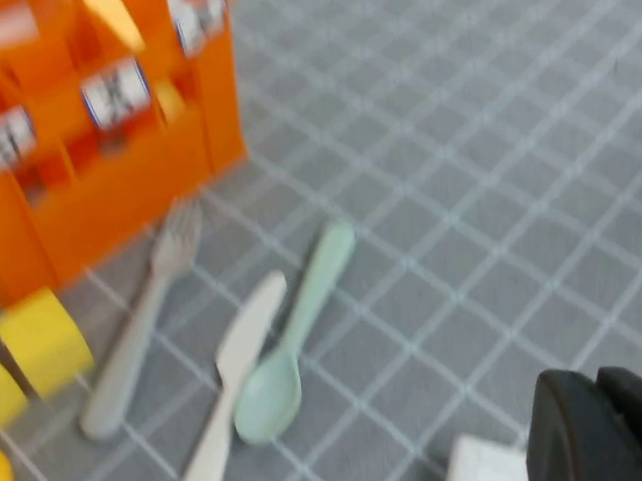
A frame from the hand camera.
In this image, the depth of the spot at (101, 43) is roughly 47 cm.
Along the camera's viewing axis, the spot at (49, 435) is 39 cm out.
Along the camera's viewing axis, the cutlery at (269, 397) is 41 cm out.
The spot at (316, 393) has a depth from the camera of 41 cm.
